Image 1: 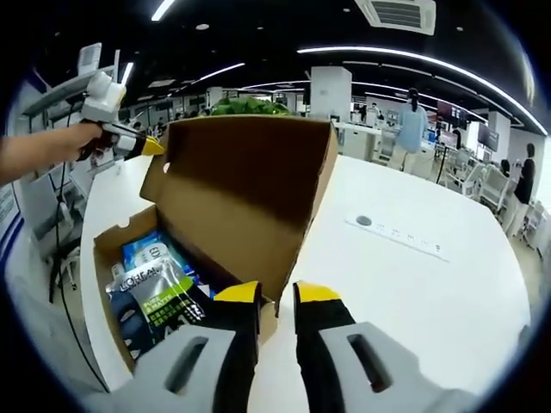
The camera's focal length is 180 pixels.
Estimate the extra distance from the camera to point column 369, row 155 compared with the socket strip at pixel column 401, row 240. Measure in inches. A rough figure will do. Approximately 98 inches.
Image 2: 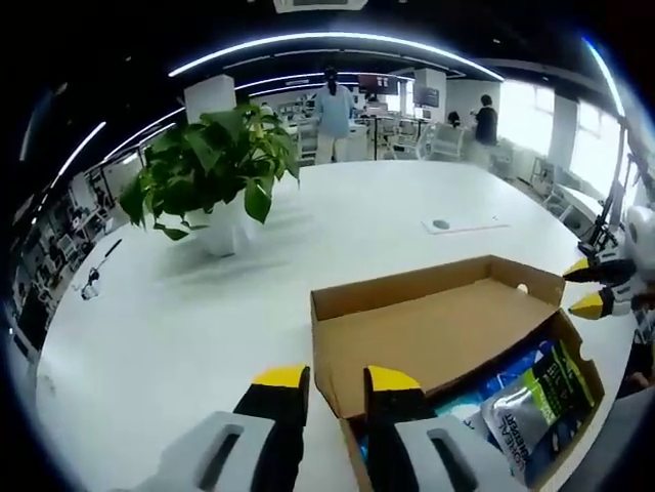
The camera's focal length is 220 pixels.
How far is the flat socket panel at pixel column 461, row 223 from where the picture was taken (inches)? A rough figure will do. Approximately 18 inches.
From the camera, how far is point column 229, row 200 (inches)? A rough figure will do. Approximately 13 inches.
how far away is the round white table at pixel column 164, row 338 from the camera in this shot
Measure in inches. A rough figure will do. Approximately 10 inches.
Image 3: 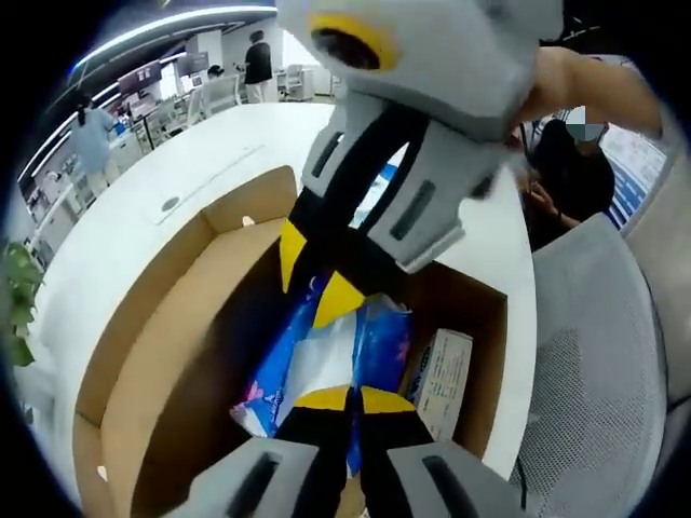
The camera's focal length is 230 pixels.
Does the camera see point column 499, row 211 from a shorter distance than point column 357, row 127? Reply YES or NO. NO.
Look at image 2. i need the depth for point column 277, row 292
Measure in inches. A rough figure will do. Approximately 13 inches.
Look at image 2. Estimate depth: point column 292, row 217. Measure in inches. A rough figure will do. Approximately 20 inches.
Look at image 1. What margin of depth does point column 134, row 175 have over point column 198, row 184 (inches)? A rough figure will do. Approximately 20 inches.
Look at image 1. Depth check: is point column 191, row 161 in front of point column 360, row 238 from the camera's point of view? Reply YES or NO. YES.
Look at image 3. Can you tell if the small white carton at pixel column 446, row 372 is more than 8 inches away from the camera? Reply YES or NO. NO.
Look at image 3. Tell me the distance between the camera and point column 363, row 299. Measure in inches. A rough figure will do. Approximately 4 inches.
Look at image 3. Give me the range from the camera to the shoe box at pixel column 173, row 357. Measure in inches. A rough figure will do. Approximately 4 inches.
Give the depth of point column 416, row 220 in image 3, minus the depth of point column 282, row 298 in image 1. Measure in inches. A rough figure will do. -6 inches.
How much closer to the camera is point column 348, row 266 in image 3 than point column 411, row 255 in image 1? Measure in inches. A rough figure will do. 7 inches.
